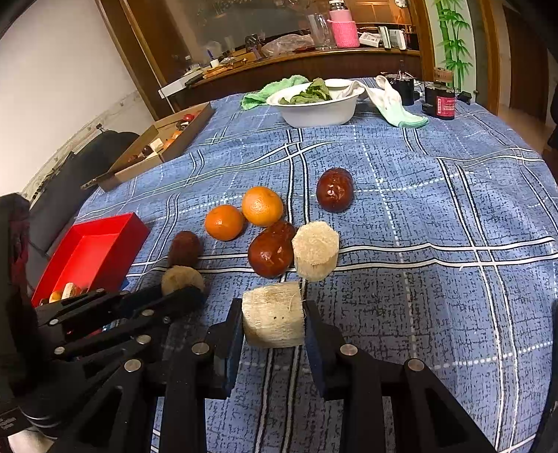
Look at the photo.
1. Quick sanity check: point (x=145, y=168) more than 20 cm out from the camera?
yes
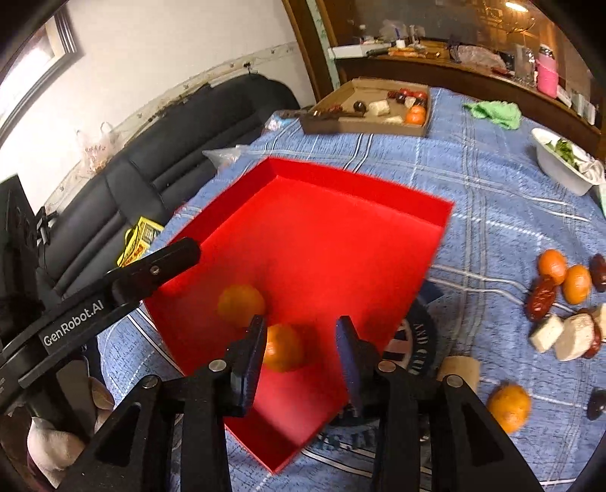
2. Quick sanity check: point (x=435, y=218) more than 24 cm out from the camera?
no
